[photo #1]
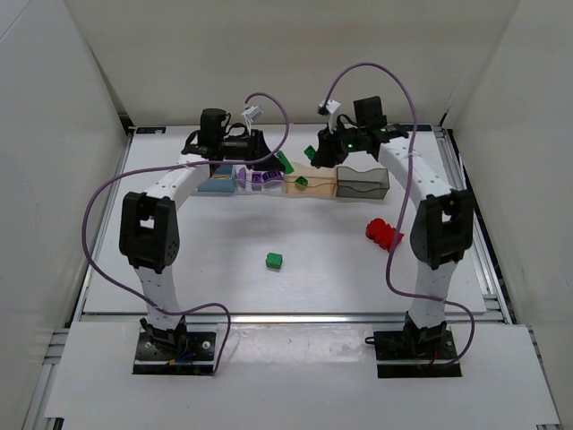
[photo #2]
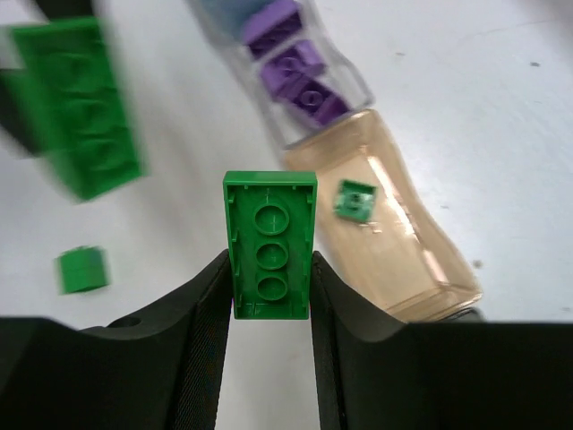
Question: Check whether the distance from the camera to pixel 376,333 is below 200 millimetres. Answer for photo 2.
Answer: yep

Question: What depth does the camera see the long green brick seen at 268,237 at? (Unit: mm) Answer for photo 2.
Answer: about 128 millimetres

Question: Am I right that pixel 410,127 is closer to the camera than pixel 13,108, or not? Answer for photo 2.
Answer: nope

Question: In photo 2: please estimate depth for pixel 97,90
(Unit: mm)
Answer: about 131 millimetres

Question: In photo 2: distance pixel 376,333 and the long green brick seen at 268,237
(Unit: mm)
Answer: about 66 millimetres

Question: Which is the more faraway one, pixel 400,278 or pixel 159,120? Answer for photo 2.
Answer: pixel 159,120

